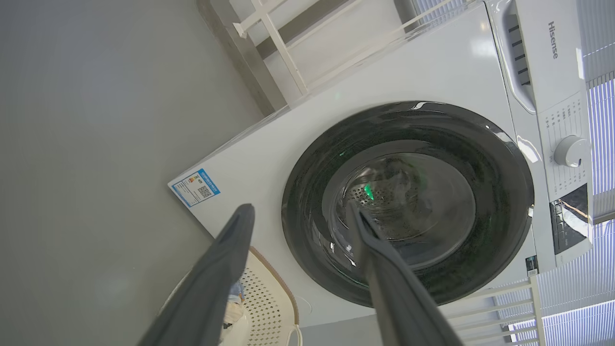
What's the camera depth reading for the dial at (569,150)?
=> 14.1 inches
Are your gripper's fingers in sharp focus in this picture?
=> No, the dark gripper fingers look blurry.
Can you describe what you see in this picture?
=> A white Hisense front-loading washing machine with a closed round dark door appears tilted in view, with a cream basket beside it, white racks nearby, a grey floor and two dark gripper fingers in front.
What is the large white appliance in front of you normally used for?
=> Washing clothes
